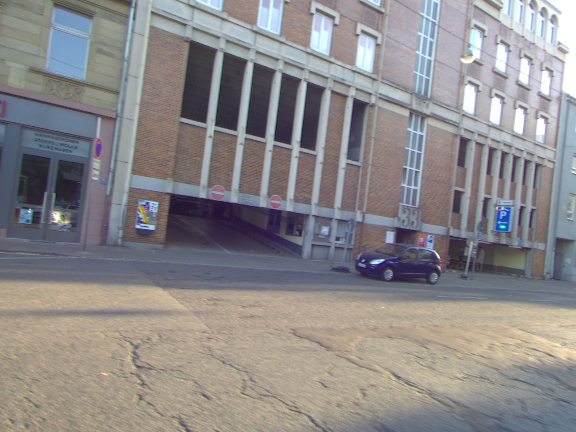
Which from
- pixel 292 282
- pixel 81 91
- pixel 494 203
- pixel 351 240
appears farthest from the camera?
pixel 494 203

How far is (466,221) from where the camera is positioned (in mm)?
23376

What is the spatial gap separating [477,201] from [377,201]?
27.1 feet

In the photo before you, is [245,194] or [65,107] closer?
[65,107]

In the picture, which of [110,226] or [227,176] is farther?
[227,176]

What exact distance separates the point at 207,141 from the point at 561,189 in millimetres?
26220

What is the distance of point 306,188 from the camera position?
18718 mm

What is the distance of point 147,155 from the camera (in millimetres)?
15441

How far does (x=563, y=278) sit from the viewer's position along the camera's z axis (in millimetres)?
29657

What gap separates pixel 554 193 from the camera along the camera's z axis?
2761 centimetres

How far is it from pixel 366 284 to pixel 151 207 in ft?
27.4

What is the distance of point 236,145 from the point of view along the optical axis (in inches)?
675

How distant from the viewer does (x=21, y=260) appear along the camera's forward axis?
1008 cm

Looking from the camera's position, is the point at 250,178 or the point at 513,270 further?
the point at 513,270

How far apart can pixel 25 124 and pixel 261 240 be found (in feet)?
38.1

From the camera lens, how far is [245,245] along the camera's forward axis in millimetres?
20051

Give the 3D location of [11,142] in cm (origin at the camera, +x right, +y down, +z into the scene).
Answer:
(-876, -224, 1362)

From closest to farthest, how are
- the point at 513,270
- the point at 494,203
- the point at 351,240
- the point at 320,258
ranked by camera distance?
the point at 351,240 → the point at 320,258 → the point at 494,203 → the point at 513,270

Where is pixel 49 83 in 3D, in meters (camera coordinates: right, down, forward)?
(-7.86, -4.23, 14.12)

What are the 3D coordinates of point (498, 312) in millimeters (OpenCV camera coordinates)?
(5481, 2422, 9825)

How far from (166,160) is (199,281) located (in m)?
7.71

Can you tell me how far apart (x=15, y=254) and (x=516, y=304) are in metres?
14.4

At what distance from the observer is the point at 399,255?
15.8m
